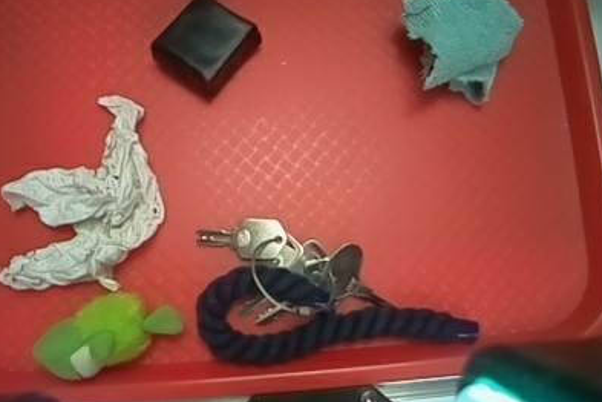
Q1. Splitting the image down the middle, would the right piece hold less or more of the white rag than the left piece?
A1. less

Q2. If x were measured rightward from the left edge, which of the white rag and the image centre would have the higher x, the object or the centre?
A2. the centre

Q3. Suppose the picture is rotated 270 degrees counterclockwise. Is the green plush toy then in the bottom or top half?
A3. top

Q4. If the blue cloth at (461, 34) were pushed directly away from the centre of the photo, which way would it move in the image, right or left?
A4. right

